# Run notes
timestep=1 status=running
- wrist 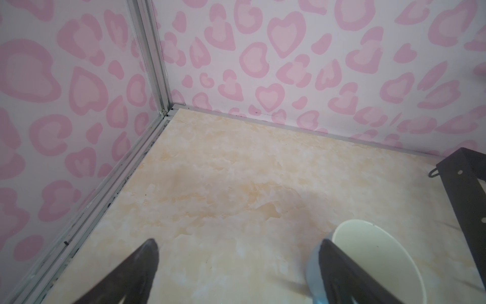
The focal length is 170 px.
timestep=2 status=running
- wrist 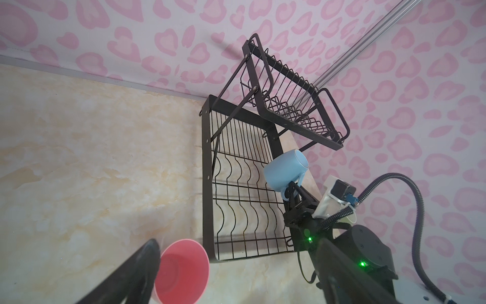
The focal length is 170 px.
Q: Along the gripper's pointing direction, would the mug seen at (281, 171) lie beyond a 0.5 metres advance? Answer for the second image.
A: nope
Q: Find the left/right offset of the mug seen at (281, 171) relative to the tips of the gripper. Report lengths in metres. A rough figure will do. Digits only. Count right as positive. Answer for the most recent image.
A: +0.12
